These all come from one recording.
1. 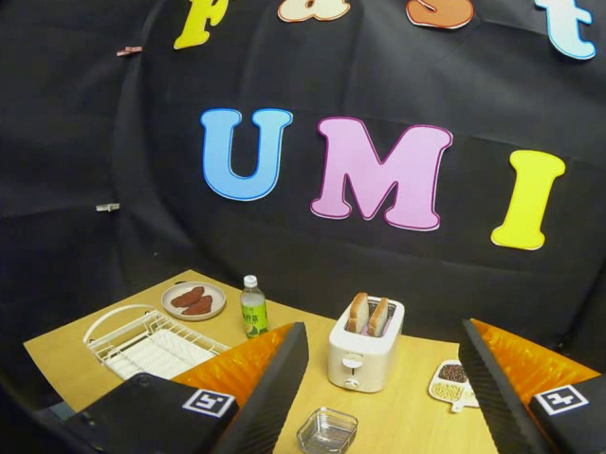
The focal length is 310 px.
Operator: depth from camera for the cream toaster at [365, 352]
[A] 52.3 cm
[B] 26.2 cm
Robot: A
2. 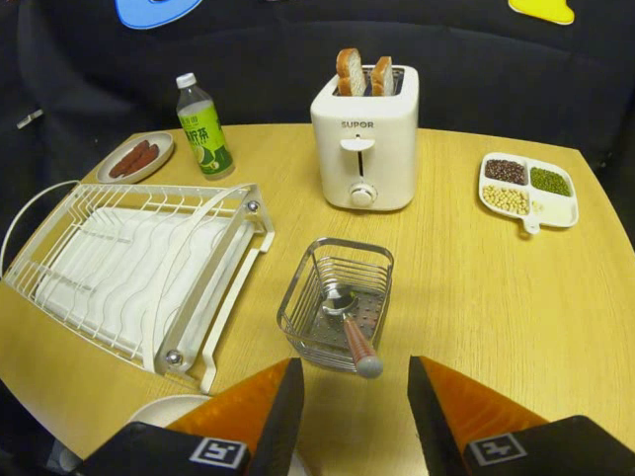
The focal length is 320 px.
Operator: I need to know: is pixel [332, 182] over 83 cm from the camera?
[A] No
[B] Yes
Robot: A
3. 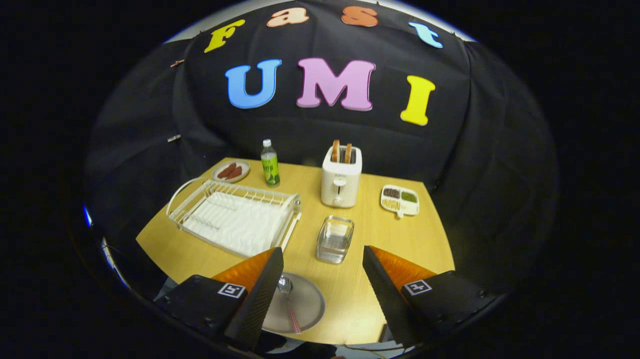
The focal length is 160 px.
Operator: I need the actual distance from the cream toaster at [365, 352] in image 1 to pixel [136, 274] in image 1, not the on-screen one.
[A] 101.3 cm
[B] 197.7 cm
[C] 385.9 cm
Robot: A
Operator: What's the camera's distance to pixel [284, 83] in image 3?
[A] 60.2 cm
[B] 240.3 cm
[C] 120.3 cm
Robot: A
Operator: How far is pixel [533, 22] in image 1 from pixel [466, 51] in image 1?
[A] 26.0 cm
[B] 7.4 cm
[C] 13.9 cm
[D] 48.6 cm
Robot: A
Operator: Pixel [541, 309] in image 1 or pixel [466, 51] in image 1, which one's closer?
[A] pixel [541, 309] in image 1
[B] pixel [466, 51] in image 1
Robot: B
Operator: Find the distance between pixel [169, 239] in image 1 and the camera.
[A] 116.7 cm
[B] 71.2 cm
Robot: A
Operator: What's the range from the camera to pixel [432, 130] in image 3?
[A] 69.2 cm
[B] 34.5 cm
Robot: A
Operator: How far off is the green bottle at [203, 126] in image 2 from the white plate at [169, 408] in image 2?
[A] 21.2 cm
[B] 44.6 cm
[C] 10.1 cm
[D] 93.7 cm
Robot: B
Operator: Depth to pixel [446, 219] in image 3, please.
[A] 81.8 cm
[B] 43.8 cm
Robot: A
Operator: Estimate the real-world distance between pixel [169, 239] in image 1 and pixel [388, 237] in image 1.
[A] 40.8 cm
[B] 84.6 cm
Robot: B
